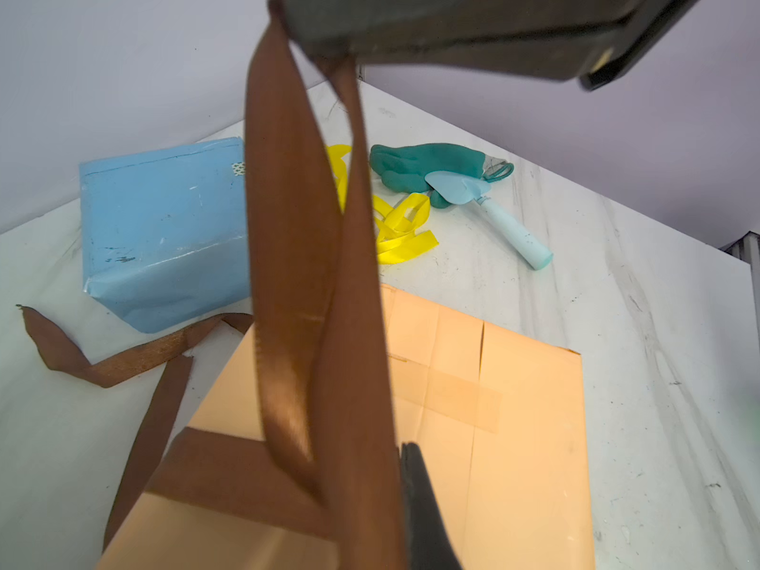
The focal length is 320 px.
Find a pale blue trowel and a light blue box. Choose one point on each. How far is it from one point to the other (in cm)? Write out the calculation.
Pale blue trowel: at (460, 188), depth ≈ 41.0 cm
Light blue box: at (163, 200), depth ≈ 26.2 cm
Offset in the image plane ≈ 27.4 cm
Depth offset = 41.0 − 26.2 = 14.8 cm
Distance = √(offset in the image plane² + depth offset²) = √(27.4² + 14.8²) = 31.1 cm
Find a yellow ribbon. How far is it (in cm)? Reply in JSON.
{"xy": [400, 246], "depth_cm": 35.5}
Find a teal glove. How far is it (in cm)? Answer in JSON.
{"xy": [400, 165], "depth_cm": 42.9}
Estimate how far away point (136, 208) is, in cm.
25.4
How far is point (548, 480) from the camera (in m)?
0.13
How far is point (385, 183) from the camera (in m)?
0.41
